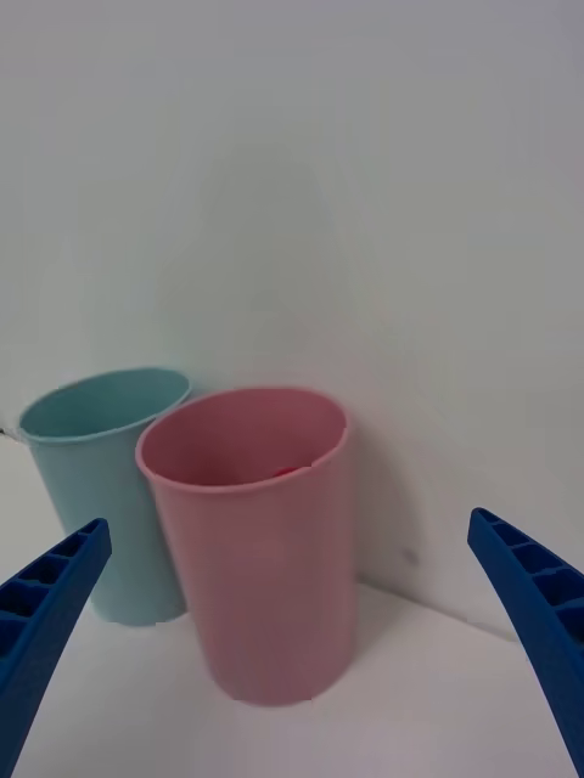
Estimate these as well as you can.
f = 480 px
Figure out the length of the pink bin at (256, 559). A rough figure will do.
My estimate is 27cm.

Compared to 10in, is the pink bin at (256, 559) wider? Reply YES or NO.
NO

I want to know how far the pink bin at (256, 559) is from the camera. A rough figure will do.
33cm from the camera.

